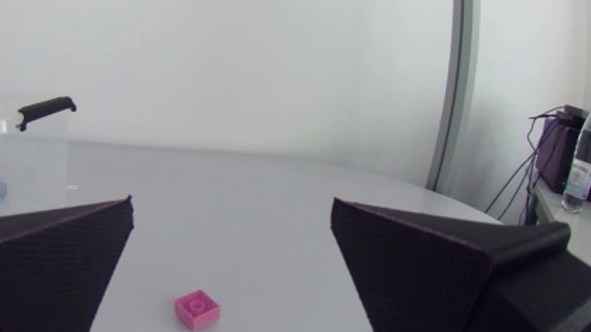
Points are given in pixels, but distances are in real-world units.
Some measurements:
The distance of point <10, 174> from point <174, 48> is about 51 cm.
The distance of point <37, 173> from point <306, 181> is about 51 cm.
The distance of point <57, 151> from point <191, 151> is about 42 cm.
